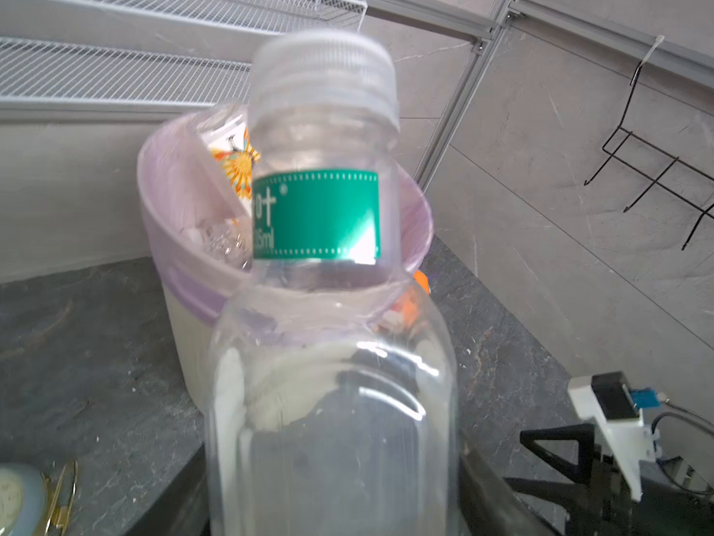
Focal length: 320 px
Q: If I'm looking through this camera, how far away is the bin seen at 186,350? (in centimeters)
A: 30.6 centimeters
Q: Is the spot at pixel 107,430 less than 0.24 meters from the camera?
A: no
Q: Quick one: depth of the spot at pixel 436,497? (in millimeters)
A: 69 millimeters
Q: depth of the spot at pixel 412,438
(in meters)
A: 0.068 meters
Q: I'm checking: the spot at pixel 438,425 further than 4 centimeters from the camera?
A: yes
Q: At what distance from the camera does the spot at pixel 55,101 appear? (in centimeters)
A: 27.3 centimeters
